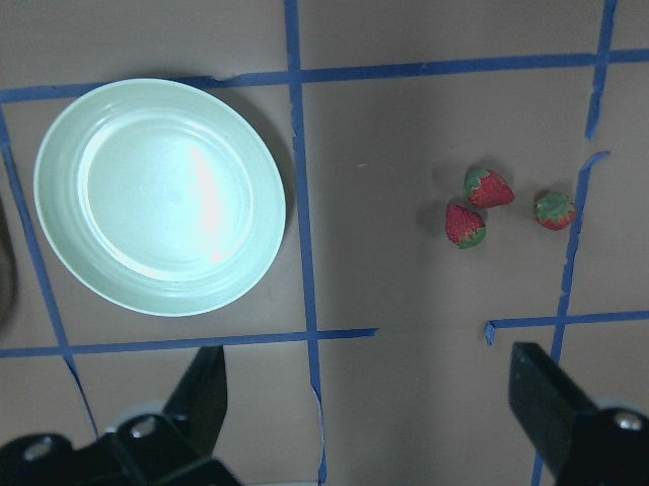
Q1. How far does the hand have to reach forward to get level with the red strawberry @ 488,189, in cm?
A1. 23.0 centimetres

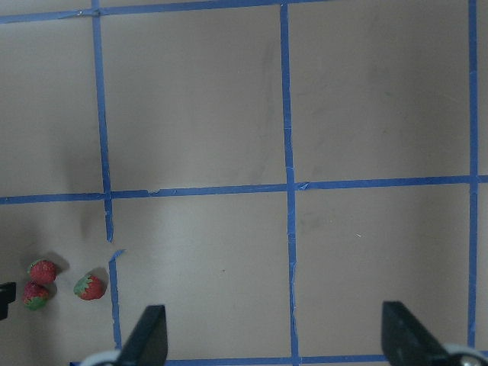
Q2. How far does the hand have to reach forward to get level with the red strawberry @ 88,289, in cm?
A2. 28.4 centimetres

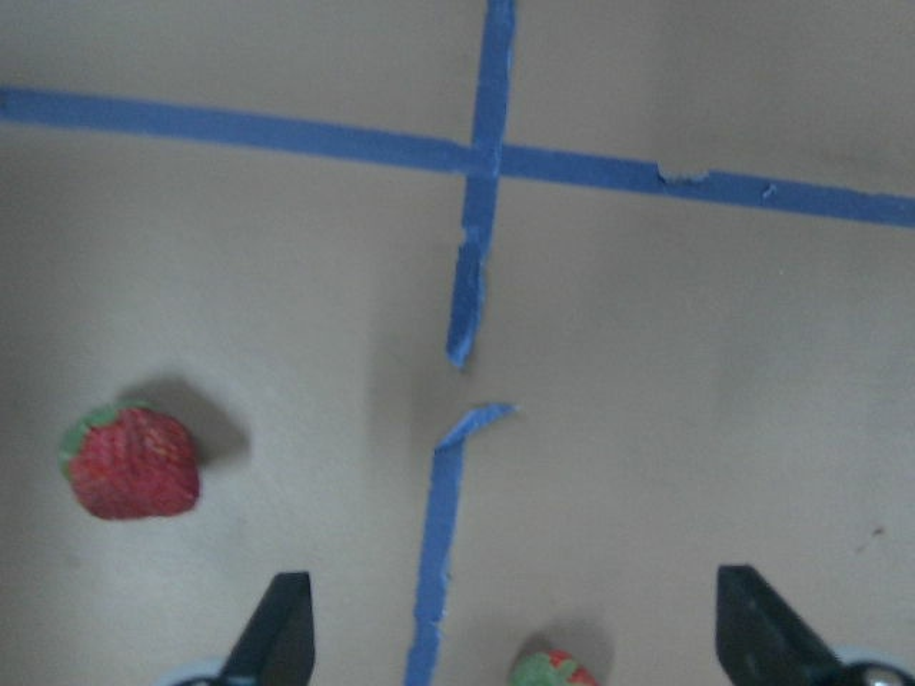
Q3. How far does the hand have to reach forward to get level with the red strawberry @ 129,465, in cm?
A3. 1.1 centimetres

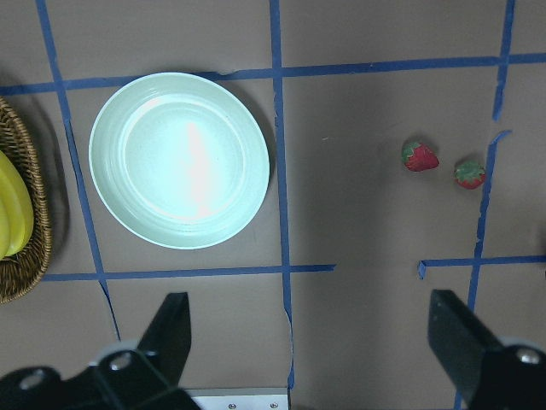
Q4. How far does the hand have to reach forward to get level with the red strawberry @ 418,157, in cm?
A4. 28.1 centimetres

